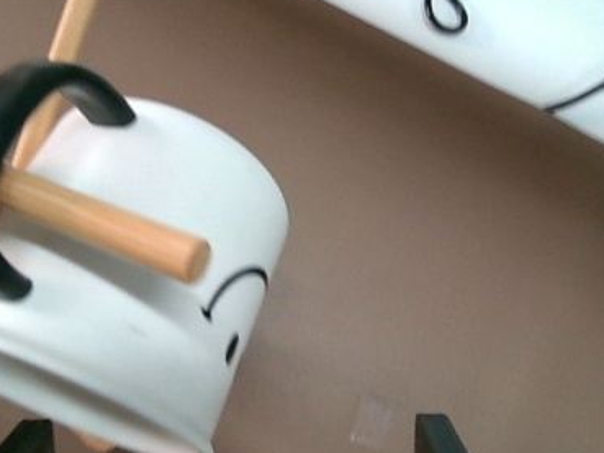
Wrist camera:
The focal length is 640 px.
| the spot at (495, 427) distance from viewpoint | 18.1 in |
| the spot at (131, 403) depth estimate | 5.9 in |
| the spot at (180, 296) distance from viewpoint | 6.6 in |
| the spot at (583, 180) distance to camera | 20.2 in |
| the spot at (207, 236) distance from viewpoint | 7.0 in |
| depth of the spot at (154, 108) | 7.4 in |
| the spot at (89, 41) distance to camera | 19.2 in |
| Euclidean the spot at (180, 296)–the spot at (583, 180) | 17.1 in |
